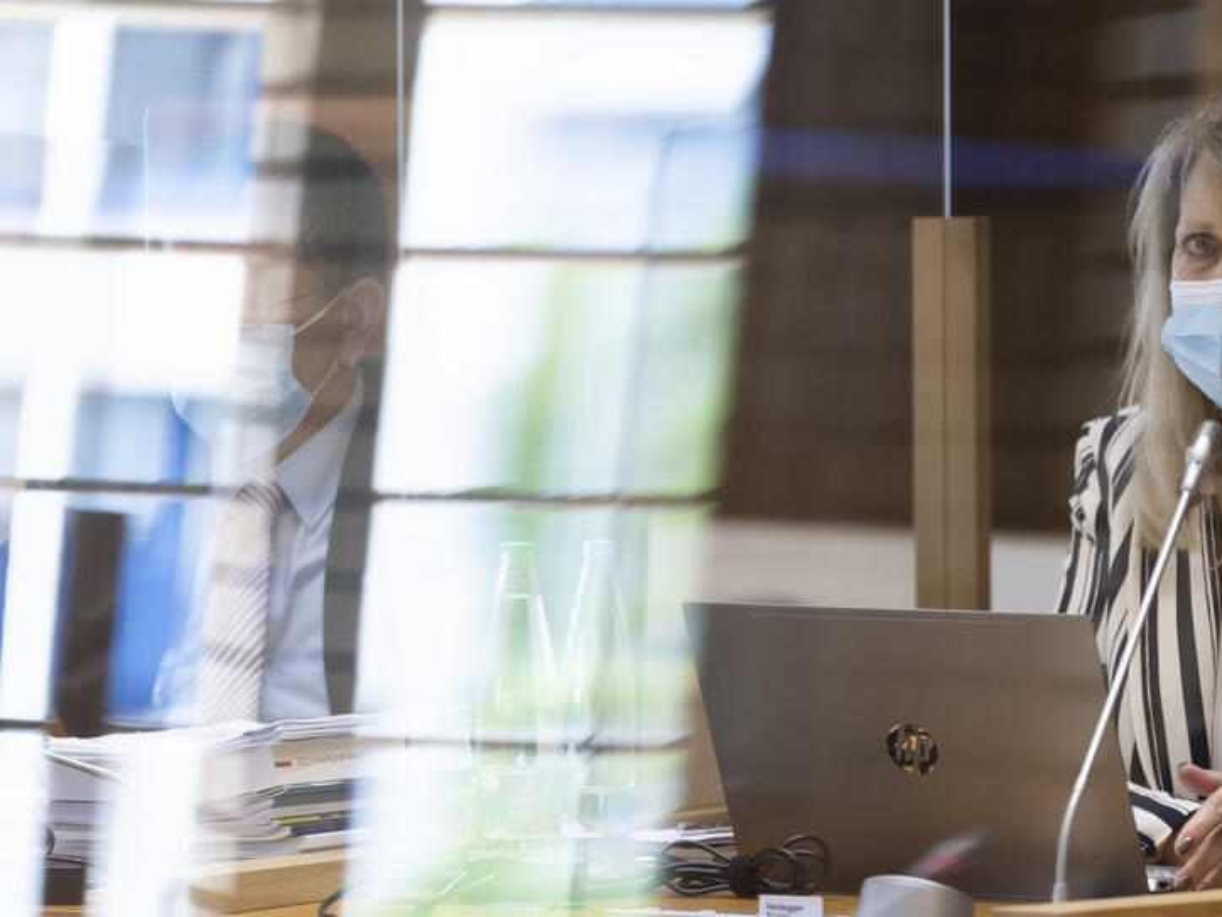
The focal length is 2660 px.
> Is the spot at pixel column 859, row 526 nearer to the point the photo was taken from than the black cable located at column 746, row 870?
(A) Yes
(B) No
B
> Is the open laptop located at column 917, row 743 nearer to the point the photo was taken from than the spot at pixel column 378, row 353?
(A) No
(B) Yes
B
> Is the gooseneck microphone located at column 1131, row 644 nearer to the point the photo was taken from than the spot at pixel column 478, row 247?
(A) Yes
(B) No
A
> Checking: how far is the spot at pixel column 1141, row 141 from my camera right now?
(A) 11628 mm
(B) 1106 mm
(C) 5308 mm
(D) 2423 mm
D
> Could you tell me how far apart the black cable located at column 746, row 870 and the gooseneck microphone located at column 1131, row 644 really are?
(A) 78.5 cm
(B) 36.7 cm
B
